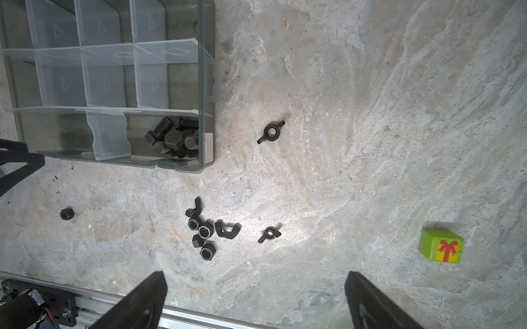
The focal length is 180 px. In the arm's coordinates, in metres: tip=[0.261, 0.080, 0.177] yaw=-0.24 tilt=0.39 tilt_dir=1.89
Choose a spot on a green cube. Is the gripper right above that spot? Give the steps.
Green cube: at (442, 243)
Where the gripper would land: (283, 194)
Offset right in the image ~ 0.182 m
Offset up in the image ~ -0.037 m
Image right, in the arm's axes = (cos(yaw), sin(yaw)) = (cos(-0.24), sin(-0.24)) = (0.971, -0.238)
Image up, in the arm's axes = (-sin(yaw), cos(yaw)) = (0.238, 0.971)
Move = offset right * image right + offset up * image up = 0.182 * (0.971, -0.238) + (-0.037) * (0.238, 0.971) = (0.168, -0.079) m
New position = tip + move = (0.261, 0.080) + (0.168, -0.079) = (0.429, 0.001) m
Length of the move = sqrt(0.168**2 + (-0.079)**2) = 0.186 m
Lined up (within 0.02 m)? 0.186 >= 0.02, so no
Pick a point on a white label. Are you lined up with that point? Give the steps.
White label: at (209, 136)
Where the gripper would land: (283, 194)
Offset right in the image ~ -0.095 m
Offset up in the image ~ 0.073 m
Image right, in the arm's axes = (cos(yaw), sin(yaw)) = (cos(-0.24), sin(-0.24)) = (0.971, -0.238)
Image up, in the arm's axes = (-sin(yaw), cos(yaw)) = (0.238, 0.971)
Move = offset right * image right + offset up * image up = -0.095 * (0.971, -0.238) + 0.073 * (0.238, 0.971) = (-0.075, 0.093) m
New position = tip + move = (0.261, 0.080) + (-0.075, 0.093) = (0.186, 0.173) m
Length of the move = sqrt((-0.075)**2 + 0.093**2) = 0.119 m
Lined up (within 0.02 m)? 0.119 >= 0.02, so no
